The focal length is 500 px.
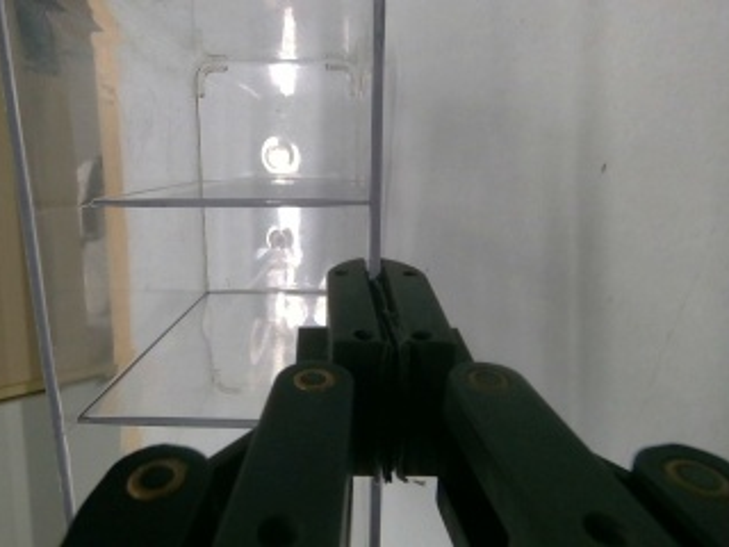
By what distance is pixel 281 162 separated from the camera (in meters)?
0.216

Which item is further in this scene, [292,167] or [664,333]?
[292,167]

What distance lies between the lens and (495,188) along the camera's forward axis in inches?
6.35

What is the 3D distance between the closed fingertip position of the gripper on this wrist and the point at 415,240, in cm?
7.4

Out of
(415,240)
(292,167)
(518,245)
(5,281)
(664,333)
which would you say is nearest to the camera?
(664,333)

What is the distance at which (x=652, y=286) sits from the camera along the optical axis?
0.444 feet

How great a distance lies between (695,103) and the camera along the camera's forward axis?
12.6 centimetres

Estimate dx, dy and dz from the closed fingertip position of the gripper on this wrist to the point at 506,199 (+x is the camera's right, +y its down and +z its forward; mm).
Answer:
(45, -31, 45)

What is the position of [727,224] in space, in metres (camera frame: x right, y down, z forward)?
(0.086, -0.012, 0.124)

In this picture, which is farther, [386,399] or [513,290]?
[513,290]

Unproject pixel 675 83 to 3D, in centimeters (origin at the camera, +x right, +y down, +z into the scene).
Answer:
(7.6, -4.7, 12.8)

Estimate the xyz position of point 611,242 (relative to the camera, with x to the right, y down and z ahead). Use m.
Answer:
(0.067, -0.008, 0.141)

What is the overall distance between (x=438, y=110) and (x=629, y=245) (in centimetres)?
7.5

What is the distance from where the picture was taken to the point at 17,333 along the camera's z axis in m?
1.166

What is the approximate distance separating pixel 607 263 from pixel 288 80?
0.144 m

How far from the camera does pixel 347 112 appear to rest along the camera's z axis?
0.208 m

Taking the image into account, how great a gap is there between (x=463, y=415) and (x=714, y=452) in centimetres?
9.9

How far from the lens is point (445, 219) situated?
17.4 centimetres

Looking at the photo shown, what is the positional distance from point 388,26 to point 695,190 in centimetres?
11.5

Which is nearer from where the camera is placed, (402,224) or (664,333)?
(664,333)

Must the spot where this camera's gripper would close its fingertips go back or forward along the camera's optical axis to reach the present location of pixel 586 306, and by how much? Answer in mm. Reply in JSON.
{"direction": "forward", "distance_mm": 32}

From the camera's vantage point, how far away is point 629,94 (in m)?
0.135

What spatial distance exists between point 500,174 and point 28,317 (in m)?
1.379

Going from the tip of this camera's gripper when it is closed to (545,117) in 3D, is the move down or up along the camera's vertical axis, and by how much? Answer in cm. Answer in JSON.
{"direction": "up", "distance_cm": 5.3}

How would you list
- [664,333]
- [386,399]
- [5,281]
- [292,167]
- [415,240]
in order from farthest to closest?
[5,281] > [292,167] > [415,240] > [664,333] > [386,399]

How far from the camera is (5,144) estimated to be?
1147mm

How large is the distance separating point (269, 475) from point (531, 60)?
0.142 meters
